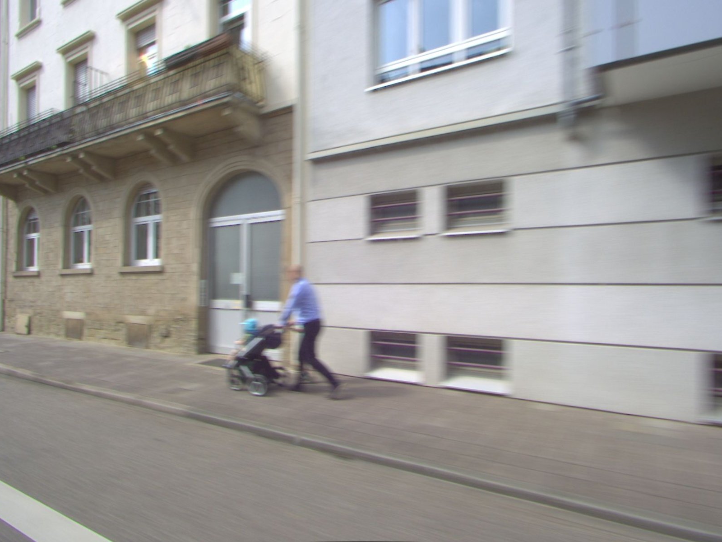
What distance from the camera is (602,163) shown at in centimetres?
530

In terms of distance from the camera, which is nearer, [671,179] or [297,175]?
[671,179]

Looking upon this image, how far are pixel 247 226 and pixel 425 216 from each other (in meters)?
3.94

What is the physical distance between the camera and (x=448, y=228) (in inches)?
254

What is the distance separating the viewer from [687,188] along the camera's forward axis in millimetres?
4843

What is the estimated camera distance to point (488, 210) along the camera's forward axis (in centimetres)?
617

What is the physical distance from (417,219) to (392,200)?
0.59 m

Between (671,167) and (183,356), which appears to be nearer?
(671,167)

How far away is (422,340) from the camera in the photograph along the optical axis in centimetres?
644

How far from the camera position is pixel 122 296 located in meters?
10.7

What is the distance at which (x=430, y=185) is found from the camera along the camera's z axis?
21.2ft

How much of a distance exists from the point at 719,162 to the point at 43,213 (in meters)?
15.7

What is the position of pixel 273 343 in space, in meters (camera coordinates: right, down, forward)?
(-1.22, 0.97, 6.14)

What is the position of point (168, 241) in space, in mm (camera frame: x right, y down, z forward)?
(-4254, -617, 9833)

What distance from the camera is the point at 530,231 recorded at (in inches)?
225

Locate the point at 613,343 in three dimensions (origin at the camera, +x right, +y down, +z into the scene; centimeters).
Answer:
(298, 82, 518)

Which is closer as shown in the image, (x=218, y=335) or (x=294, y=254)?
(x=294, y=254)

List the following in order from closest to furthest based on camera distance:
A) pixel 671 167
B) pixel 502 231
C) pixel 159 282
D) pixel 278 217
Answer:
pixel 671 167 < pixel 502 231 < pixel 278 217 < pixel 159 282

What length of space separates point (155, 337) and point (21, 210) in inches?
314

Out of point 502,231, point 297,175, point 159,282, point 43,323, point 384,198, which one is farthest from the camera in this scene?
point 43,323

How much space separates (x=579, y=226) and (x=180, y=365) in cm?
707

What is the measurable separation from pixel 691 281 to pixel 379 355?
13.7 feet

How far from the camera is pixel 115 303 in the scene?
10.9 meters
